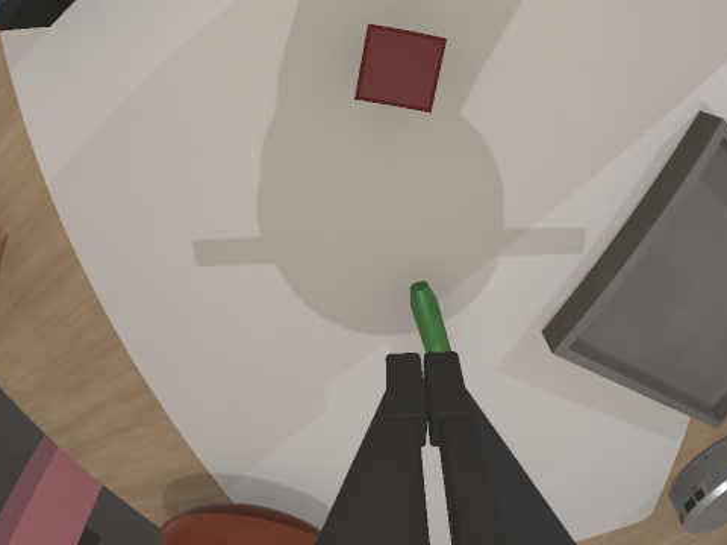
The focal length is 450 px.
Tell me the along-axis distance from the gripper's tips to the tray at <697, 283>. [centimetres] 3.1 centimetres
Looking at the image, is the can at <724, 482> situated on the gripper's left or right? right
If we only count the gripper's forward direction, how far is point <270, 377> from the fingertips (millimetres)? 31 millimetres
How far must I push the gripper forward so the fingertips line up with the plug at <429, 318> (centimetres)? 2.2 centimetres
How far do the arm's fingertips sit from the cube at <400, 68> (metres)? 0.090 metres
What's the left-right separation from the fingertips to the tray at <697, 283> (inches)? right: 4.9 inches
